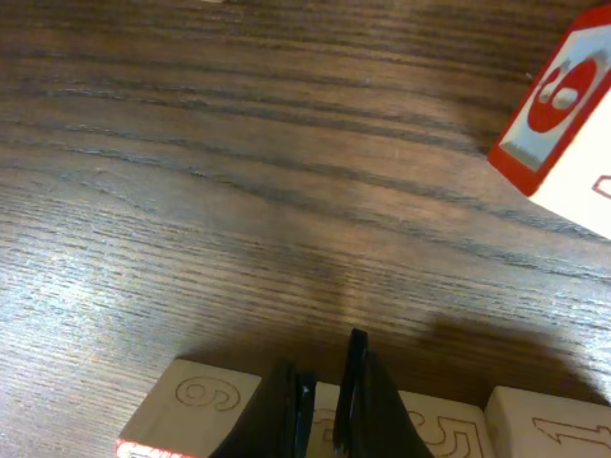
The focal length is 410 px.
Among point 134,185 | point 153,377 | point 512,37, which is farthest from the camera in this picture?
point 153,377

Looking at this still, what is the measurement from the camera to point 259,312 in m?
0.114

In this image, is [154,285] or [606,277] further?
[154,285]

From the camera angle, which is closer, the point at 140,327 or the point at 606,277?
the point at 606,277

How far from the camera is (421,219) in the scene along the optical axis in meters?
0.097

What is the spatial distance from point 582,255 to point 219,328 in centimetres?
9.3

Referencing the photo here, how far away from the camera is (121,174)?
10.6 cm

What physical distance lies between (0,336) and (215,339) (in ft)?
0.255

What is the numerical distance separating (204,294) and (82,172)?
0.046 m

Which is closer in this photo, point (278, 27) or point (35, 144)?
point (278, 27)

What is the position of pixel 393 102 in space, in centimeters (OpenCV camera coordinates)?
(1.9, -2.7, 8.8)

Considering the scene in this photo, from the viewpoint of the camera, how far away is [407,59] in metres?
0.085

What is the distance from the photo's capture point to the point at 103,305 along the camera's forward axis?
0.123m

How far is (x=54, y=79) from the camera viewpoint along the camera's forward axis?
99 millimetres

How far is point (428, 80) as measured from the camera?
0.281ft

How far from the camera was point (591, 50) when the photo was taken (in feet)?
0.211

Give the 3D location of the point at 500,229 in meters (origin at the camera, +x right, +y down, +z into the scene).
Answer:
(0.044, 0.000, 0.094)

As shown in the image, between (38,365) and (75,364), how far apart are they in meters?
0.015

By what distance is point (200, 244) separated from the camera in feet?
0.358

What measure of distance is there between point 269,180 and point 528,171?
0.182ft

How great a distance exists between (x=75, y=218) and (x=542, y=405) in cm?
13.3

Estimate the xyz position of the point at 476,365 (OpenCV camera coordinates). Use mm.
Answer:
(45, 36, 108)

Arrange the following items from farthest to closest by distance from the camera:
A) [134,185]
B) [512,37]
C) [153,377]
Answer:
1. [153,377]
2. [134,185]
3. [512,37]
